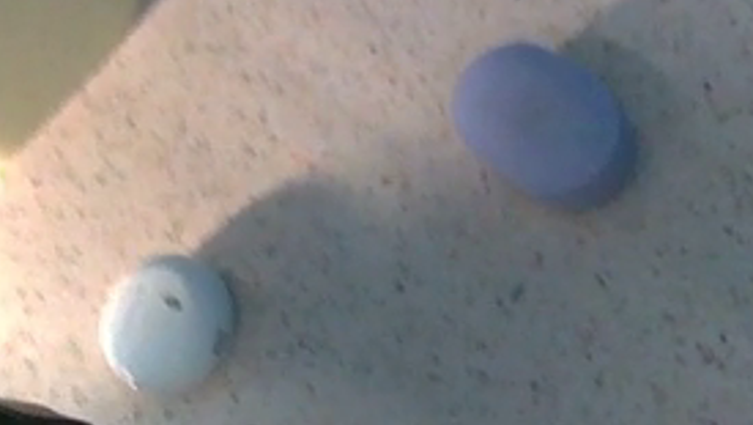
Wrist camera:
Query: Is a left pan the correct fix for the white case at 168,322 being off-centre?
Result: yes
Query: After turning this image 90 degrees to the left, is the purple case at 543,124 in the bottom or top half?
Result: top
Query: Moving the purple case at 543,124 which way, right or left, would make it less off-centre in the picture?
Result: left
